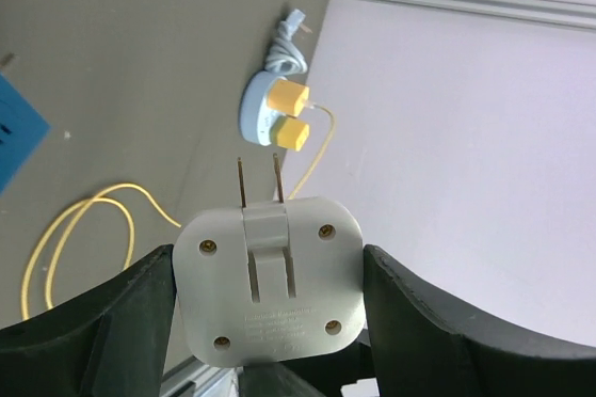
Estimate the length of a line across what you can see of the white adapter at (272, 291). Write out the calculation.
Actual size ≈ 5.5 cm
Edge pixels: (261, 204), (282, 359)
Size in pixels = √((282 − 261)² + (359 − 204)²) = 156 px
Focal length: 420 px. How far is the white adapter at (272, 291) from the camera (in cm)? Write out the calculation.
Depth = focal length × actual size / size in pixels = 420 × 5.5 / 156 = 14.8 cm
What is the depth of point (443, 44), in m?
0.746
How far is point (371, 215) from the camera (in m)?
0.787
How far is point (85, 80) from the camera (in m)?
0.309
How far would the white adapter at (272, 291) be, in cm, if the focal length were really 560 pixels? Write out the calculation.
Depth = focal length × actual size / size in pixels = 560 × 5.5 / 156 = 19.7 cm
